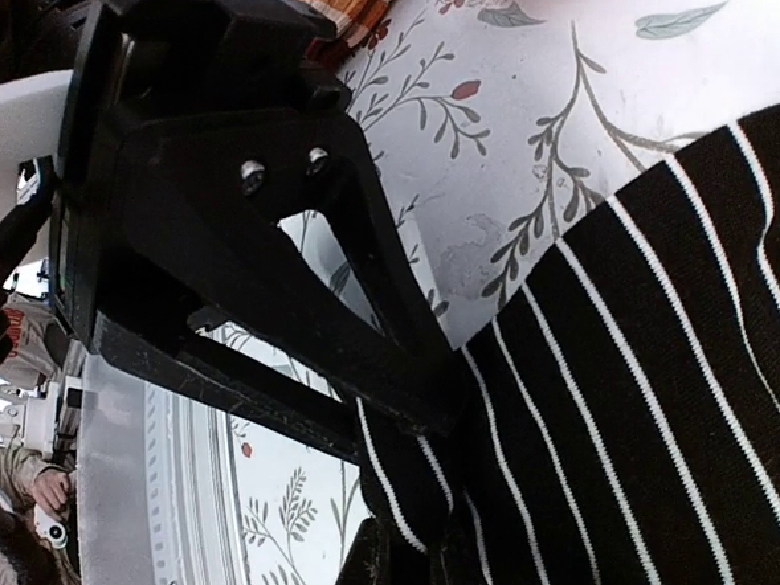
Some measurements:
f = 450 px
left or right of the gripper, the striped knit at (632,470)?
Right.
